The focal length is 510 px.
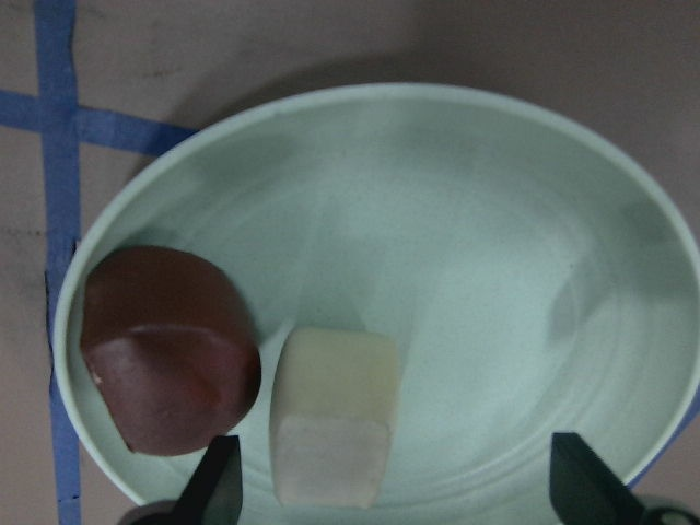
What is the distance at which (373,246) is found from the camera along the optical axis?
158 mm

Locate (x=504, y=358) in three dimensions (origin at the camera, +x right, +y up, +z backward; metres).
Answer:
(0.054, -0.035, -0.182)

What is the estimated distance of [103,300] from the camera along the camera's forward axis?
0.416 feet

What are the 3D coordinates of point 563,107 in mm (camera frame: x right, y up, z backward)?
(58, 43, -141)

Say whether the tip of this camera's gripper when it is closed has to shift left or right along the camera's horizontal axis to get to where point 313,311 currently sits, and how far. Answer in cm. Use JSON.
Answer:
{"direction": "left", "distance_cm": 2.6}

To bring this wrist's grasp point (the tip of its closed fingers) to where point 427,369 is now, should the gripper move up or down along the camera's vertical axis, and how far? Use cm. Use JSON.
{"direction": "up", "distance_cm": 1.9}

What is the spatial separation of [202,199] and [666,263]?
0.434 feet

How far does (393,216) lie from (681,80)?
87 mm

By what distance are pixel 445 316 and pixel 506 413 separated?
0.180ft

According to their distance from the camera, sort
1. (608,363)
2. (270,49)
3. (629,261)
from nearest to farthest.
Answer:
(270,49) → (629,261) → (608,363)

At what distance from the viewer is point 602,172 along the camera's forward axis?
0.129 m

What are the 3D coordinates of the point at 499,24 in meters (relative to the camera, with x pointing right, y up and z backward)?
(0.037, 0.061, -0.130)

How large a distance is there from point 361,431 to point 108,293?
74 mm

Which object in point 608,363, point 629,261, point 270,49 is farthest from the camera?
point 608,363

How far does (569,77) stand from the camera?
13.7 cm

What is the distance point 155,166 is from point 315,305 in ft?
0.231

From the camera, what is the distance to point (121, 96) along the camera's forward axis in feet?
0.445

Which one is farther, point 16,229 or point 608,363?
point 608,363

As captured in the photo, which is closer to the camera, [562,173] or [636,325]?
[562,173]

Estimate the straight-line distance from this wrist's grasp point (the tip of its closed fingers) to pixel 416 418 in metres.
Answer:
0.038

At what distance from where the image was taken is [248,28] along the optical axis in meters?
0.128

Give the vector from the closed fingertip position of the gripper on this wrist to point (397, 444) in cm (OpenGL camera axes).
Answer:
(0.5, -1.5, -4.3)

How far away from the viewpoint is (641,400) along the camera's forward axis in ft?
0.577

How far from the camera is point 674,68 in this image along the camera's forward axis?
0.447 feet

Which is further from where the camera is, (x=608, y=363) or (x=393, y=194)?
(x=608, y=363)

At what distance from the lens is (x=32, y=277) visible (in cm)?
16.4

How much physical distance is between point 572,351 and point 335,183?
0.344 feet
